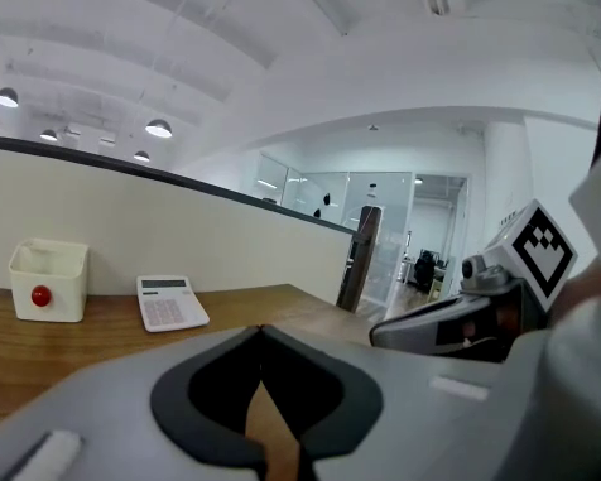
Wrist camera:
**Question:** Find out if the calculator at x=169, y=303 is farther than 0.1 meters from the camera
Answer in JSON.
**Answer:** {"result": true}

**Question:** Find out if point x=337, y=187 is farther than 9 meters from the camera
Answer in JSON.
**Answer:** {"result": false}

**Question:** Find out if point x=423, y=221 is farther than 5 meters from the camera
Answer in JSON.
**Answer:** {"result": false}

**Question:** Find out if point x=274, y=78 is farther than 1.5 meters from the camera
Answer in JSON.
**Answer:** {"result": true}

**Question:** Find out if point x=256, y=115 is farther than 4.4 meters from the camera
Answer in JSON.
**Answer:** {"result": false}

**Question:** Find out if point x=260, y=244 is farther than 0.3 meters from the camera
Answer in JSON.
**Answer:** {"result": true}

**Question:** In terms of distance to the camera, which is greater: point x=326, y=75 or point x=188, y=330? Answer in JSON.
**Answer:** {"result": "point x=326, y=75"}

